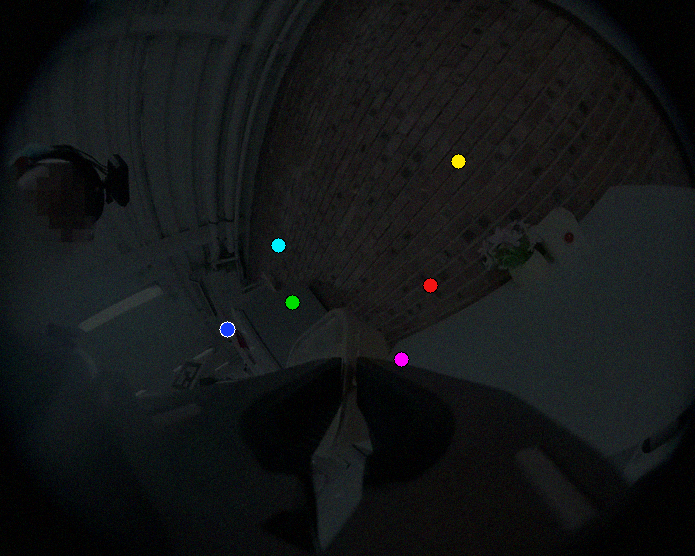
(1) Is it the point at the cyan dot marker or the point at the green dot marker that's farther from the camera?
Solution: The point at the cyan dot marker.
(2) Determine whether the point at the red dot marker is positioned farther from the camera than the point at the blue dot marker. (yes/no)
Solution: No.
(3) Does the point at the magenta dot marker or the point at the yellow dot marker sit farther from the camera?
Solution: The point at the magenta dot marker.
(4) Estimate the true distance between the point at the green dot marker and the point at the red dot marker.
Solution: 82.4 cm.
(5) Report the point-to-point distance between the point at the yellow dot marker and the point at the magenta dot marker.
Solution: 81.9 cm.
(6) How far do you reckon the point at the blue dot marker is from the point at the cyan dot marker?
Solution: 84.3 cm.
